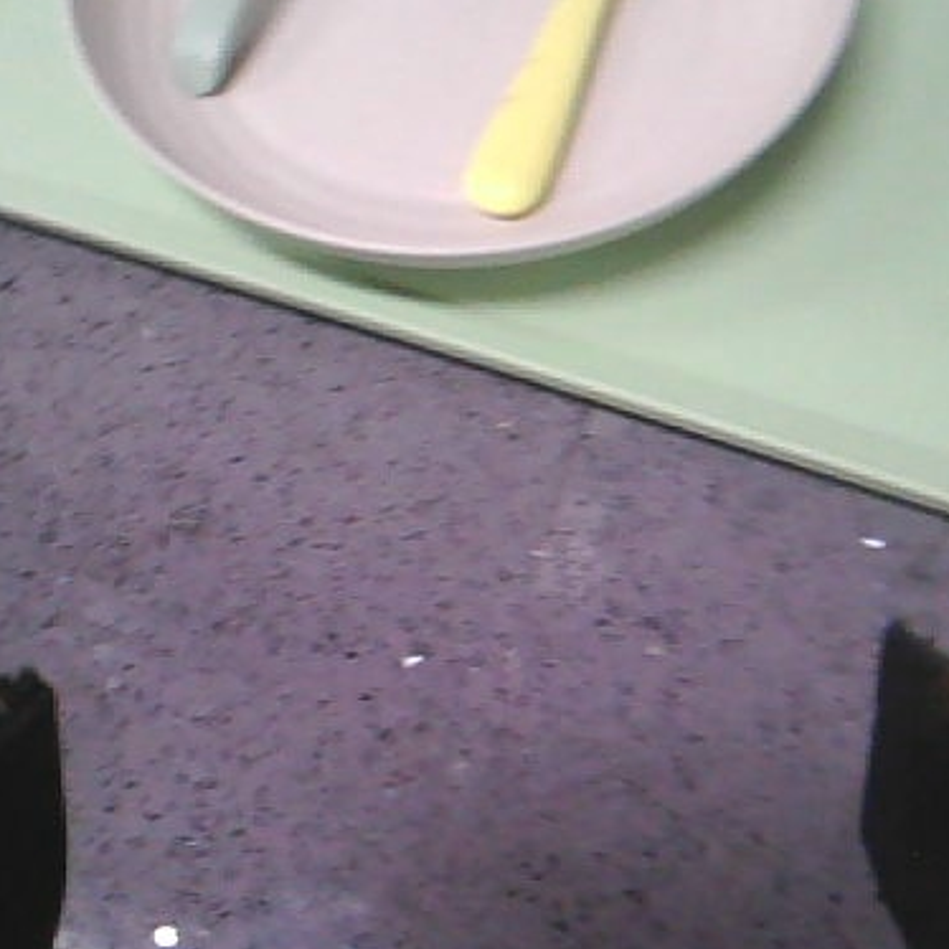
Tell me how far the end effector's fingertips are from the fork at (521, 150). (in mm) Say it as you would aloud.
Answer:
Two hundred fifty-three millimetres.
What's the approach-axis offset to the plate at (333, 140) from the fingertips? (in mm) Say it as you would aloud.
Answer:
Two hundred sixty-seven millimetres.
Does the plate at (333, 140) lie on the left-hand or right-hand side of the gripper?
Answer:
Left.
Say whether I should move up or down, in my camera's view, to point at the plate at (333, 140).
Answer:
Up.
